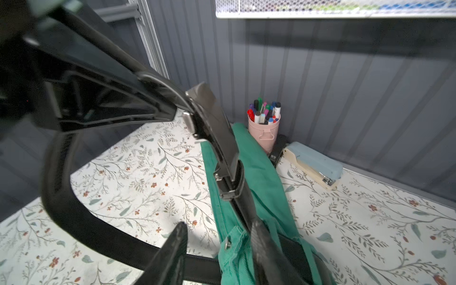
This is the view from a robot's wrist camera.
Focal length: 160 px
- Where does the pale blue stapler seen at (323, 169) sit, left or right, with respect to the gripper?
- right
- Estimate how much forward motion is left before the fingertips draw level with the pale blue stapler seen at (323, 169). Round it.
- 10 in
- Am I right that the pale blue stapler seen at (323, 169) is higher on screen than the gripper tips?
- yes
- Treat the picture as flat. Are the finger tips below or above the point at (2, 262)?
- above
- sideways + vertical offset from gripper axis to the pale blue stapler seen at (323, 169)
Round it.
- right 10 in and down 6 in
